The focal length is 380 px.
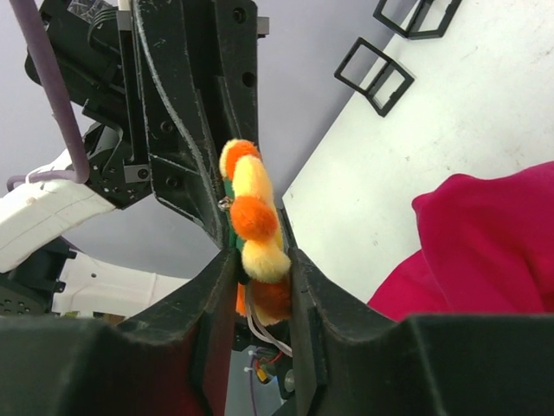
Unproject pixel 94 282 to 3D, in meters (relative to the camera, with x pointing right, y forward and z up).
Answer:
(-0.228, 0.463, -0.094)

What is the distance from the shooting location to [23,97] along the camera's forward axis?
0.587 metres

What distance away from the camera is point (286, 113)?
69.7 centimetres

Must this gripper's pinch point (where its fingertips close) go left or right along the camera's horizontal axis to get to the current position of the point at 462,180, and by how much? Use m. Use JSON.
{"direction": "right", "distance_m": 0.133}

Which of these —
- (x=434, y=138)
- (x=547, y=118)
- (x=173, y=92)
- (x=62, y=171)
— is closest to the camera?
(x=173, y=92)

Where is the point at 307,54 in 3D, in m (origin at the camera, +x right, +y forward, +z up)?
(0.052, 0.638, 0.261)

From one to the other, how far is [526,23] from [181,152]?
0.419m

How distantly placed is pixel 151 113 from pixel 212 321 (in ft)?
0.477

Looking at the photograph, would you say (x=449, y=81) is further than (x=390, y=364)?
Yes

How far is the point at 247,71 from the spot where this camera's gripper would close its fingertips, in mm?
92

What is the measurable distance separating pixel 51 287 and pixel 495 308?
1.468 feet

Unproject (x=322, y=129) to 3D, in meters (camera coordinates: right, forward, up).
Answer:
(0.087, 0.727, 0.151)

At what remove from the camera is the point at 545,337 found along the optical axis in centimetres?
3.3

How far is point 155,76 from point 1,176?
2.154 feet

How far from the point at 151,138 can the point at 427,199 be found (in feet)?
0.624

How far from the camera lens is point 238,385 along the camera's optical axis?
26.51 inches

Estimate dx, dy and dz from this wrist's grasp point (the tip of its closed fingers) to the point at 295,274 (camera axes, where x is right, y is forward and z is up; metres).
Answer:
(0.012, -0.038, -0.002)

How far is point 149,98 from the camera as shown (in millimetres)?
188

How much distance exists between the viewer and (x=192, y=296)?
9.0cm

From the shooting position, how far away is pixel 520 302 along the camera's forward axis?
25.4 cm

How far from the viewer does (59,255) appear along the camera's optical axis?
451 mm

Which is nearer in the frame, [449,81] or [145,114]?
[145,114]

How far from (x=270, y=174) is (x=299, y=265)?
2.170ft

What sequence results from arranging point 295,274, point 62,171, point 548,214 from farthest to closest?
point 62,171 → point 548,214 → point 295,274

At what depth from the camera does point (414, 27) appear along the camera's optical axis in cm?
57.5

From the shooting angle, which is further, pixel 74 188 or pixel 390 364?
pixel 74 188

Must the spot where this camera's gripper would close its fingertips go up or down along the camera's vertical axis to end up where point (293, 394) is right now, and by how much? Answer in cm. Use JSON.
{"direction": "down", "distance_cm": 25.0}
